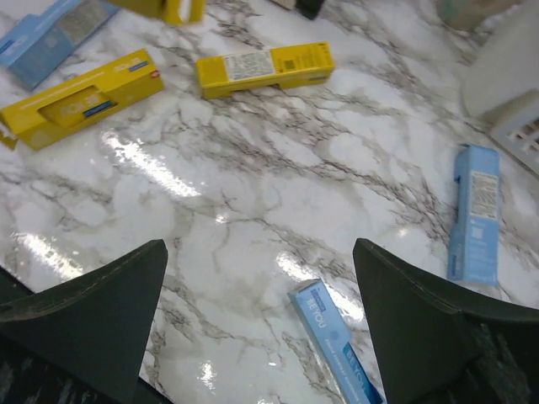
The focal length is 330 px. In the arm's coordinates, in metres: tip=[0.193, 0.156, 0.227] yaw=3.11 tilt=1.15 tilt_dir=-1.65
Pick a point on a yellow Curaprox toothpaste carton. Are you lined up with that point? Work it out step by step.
Yellow Curaprox toothpaste carton: at (62, 109)
Where the gripper would land if lowered vertically: (243, 276)
Gap right in the image ≈ -0.195 m
Gap up in the image ≈ 0.170 m
Image right, in the arm's axes = (cos(yaw), sin(yaw)) = (cos(3.11), sin(3.11)) = (-1.000, 0.032)
Image up, in the arm's axes = (-sin(yaw), cos(yaw)) = (-0.032, -1.000)
Move = gap right × image right + gap up × image up = -0.195 × (-1.000, 0.032) + 0.170 × (-0.032, -1.000) = (0.190, -0.176) m
Target = tip + move = (0.193, 0.156) + (0.190, -0.176) = (0.383, -0.020) m
Distance to move = √(0.190² + (-0.176)²) = 0.259 m
Lined up (within 0.02 m)? 0.259 ≥ 0.02, so no
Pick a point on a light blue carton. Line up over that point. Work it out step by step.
Light blue carton: at (318, 313)
Where the gripper would land if lowered vertically: (243, 276)
Gap right in the image ≈ 0.071 m
Gap up in the image ≈ -0.038 m
Image right, in the arm's axes = (cos(yaw), sin(yaw)) = (cos(3.11), sin(3.11)) = (-1.000, 0.032)
Image up, in the arm's axes = (-sin(yaw), cos(yaw)) = (-0.032, -1.000)
Move = gap right × image right + gap up × image up = 0.071 × (-1.000, 0.032) + (-0.038) × (-0.032, -1.000) = (-0.070, 0.040) m
Target = tip + move = (0.193, 0.156) + (-0.070, 0.040) = (0.123, 0.196) m
Distance to move = √((-0.070)² + 0.040²) = 0.081 m
Already lined up (within 0.02 m)? 0.081 ≥ 0.02, so no
